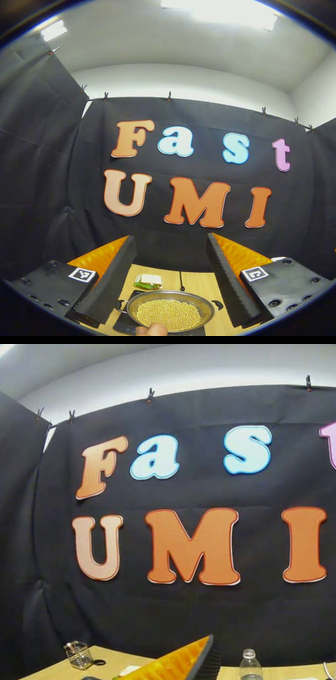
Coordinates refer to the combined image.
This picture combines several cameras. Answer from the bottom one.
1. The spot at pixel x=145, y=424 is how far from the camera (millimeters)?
~1096 millimeters
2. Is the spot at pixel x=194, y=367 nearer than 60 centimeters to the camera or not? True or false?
false
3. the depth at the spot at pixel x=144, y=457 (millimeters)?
~1039 millimeters
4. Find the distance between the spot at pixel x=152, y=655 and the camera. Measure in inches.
~33.4 inches
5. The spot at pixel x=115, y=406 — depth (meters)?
~1.218 meters
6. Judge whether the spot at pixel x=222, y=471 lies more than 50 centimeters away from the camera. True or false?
true
